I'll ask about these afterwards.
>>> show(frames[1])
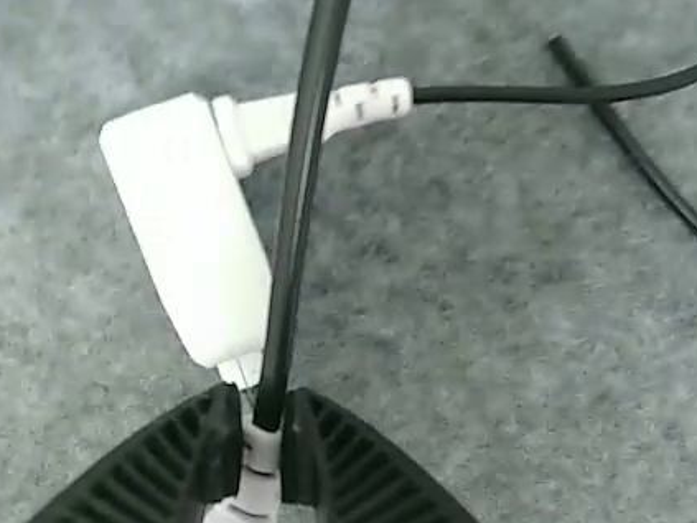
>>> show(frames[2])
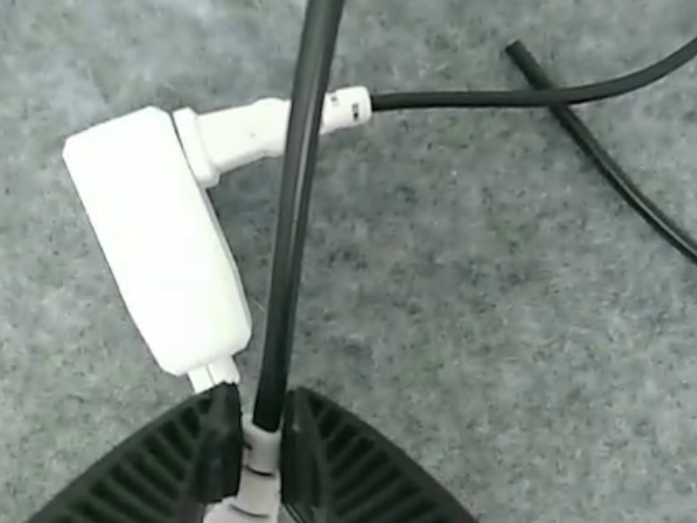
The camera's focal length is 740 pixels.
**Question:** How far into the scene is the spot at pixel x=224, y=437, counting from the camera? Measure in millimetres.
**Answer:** Approx. 112 millimetres.

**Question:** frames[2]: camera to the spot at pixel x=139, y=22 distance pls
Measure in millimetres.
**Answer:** Approx. 168 millimetres.

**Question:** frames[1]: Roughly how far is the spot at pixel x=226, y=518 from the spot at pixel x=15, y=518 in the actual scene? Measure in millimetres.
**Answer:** Approx. 66 millimetres.

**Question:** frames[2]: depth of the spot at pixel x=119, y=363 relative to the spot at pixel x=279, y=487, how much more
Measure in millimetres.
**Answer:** Approx. 40 millimetres.

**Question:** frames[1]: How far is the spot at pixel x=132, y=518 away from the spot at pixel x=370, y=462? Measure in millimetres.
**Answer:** Approx. 35 millimetres.

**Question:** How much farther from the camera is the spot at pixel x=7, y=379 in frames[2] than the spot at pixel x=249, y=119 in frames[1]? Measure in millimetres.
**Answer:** 23 millimetres.

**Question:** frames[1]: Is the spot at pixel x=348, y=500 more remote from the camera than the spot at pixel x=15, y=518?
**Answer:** No.

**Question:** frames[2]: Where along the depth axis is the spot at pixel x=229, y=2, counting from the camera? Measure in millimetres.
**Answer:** Approx. 169 millimetres.

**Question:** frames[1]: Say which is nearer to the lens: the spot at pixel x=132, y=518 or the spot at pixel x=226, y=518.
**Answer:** The spot at pixel x=132, y=518.

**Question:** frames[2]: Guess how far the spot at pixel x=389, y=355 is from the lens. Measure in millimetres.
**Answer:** Approx. 169 millimetres.

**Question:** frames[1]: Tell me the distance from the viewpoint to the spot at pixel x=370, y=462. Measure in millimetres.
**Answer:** Approx. 109 millimetres.

